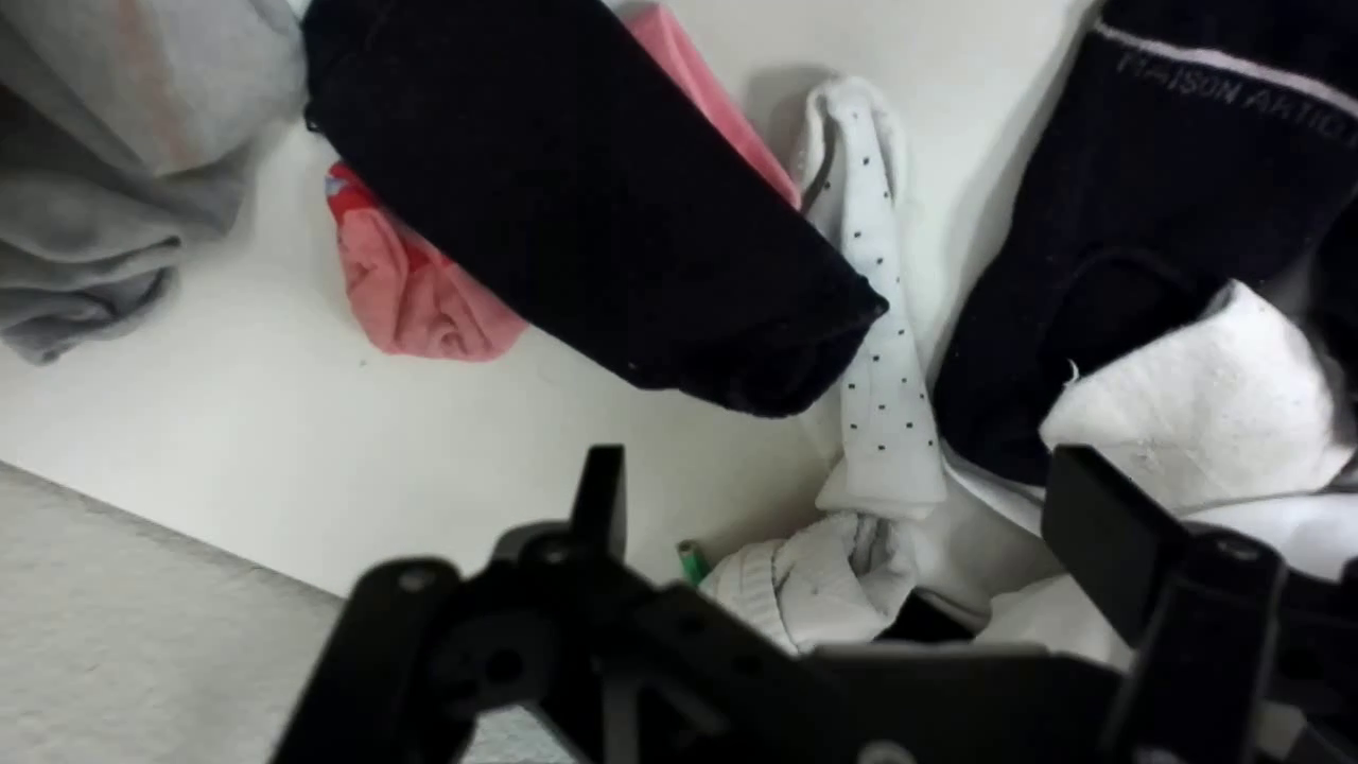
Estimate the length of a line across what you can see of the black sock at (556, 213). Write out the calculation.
Real size ≈ 7.6 cm
Endpoints: (493, 292), (668, 76)
Size in the image = √((668 − 493)² + (292 − 76)²) = 278 px
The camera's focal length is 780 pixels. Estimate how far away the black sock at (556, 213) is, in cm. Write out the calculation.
Depth = focal length × real size ÷ size in the image = 780 × 7.6 ÷ 278 = 21.3 cm
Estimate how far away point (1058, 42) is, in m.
0.205
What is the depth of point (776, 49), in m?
0.210
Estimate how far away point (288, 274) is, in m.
0.254
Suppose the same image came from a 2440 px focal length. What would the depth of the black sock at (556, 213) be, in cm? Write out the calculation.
Depth = focal length × real size ÷ size in the image = 2440 × 7.6 ÷ 278 = 66.7 cm
